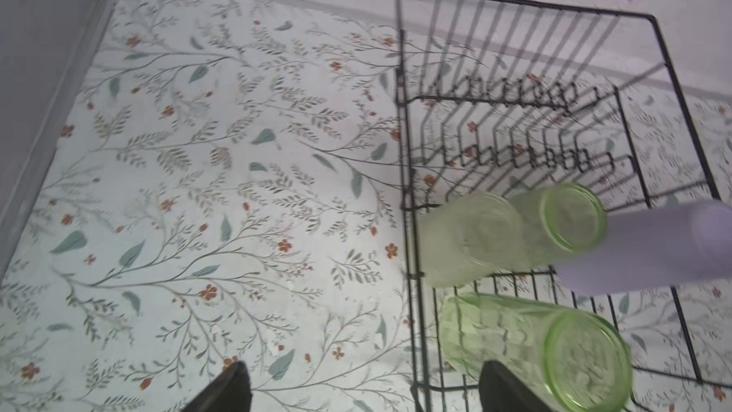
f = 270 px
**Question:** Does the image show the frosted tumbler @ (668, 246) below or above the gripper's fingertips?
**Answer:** above

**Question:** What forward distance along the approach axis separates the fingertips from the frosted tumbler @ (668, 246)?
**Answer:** approx. 13.4 cm

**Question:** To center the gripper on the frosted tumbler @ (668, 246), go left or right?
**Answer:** right

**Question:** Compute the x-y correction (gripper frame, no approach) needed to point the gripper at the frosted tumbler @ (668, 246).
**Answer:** 25.6 cm to the right, 3.4 cm down

